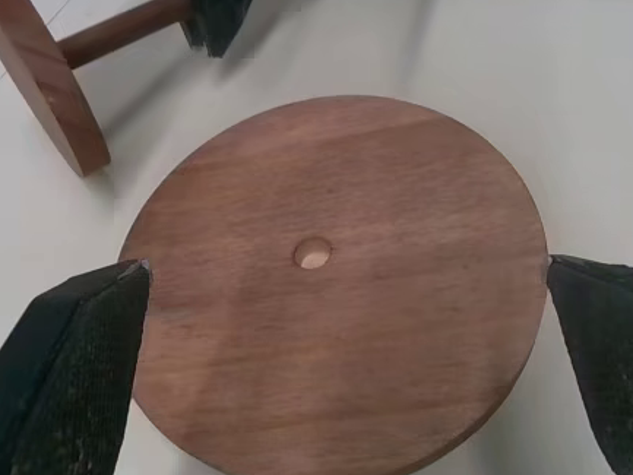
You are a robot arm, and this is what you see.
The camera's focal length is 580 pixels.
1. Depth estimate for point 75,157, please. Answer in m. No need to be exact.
0.20 m.
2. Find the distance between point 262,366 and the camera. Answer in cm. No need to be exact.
17 cm.
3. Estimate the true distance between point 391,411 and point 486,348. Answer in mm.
30 mm.
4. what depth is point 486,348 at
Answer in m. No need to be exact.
0.15 m.
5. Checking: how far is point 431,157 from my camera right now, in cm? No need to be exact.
19 cm.
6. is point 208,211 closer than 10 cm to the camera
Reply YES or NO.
NO.
